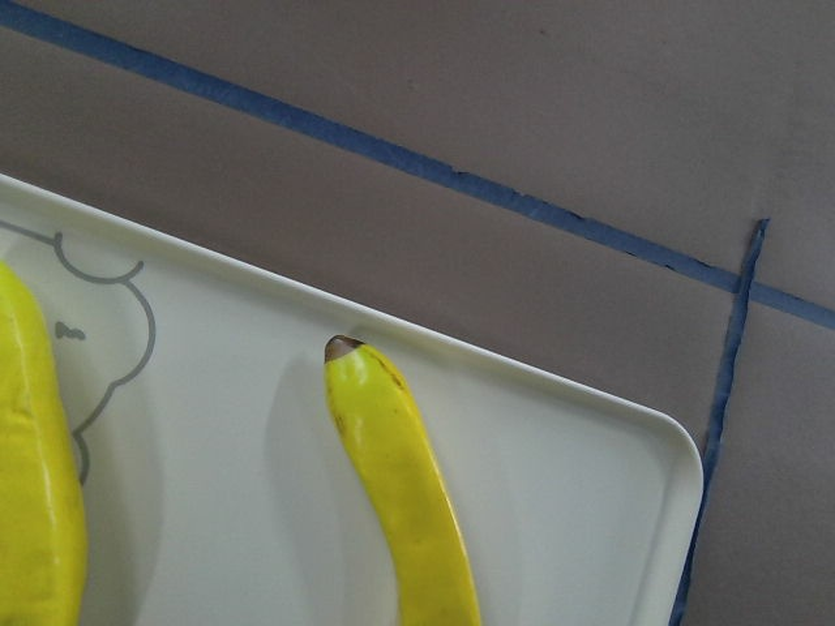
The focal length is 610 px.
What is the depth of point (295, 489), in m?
0.24
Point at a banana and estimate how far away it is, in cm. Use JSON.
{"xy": [375, 414], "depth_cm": 22.2}
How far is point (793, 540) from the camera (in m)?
0.32
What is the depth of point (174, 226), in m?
0.23
